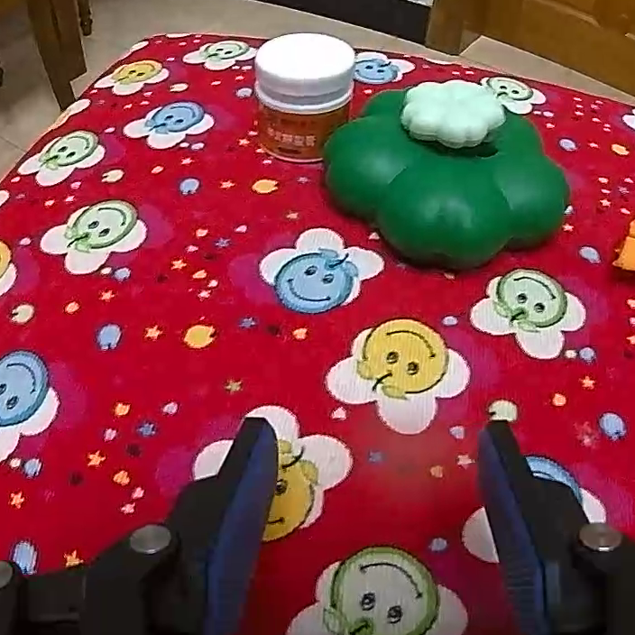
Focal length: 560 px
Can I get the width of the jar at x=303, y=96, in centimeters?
3.9 cm wide.
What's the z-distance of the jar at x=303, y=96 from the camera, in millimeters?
Its depth is about 201 mm.
